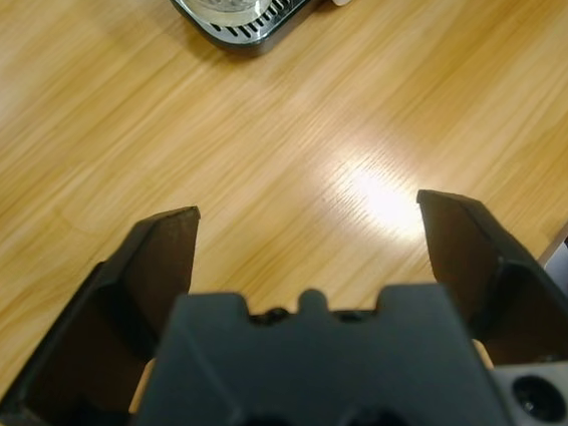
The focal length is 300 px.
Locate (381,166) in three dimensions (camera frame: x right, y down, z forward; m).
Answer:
(0.077, -0.037, 0.233)

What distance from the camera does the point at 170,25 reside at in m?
0.223

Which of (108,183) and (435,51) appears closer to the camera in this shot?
(108,183)

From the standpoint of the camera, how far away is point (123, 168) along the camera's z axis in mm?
214

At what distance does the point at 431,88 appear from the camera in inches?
9.50

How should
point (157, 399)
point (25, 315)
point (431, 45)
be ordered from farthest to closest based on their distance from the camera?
point (431, 45) → point (25, 315) → point (157, 399)

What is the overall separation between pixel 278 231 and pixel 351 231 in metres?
0.057

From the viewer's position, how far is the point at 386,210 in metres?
0.232

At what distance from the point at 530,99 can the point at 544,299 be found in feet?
0.894

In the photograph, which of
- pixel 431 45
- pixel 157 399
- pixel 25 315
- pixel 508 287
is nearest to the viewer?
pixel 157 399

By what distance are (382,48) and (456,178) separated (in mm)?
120

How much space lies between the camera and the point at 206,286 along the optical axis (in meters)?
0.214

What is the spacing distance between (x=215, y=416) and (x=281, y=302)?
0.183m

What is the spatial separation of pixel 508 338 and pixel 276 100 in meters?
0.204

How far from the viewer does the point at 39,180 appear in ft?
0.681

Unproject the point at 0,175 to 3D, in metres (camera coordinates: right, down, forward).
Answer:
(-0.186, -0.024, 0.205)

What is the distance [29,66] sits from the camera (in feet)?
0.693

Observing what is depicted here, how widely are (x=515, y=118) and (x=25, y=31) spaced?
37.8cm

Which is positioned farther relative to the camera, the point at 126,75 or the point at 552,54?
the point at 552,54

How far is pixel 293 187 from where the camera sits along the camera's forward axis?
22.5cm

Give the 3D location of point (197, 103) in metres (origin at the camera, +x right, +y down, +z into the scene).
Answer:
(-0.061, -0.078, 0.222)

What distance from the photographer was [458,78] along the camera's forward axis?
24.4 cm
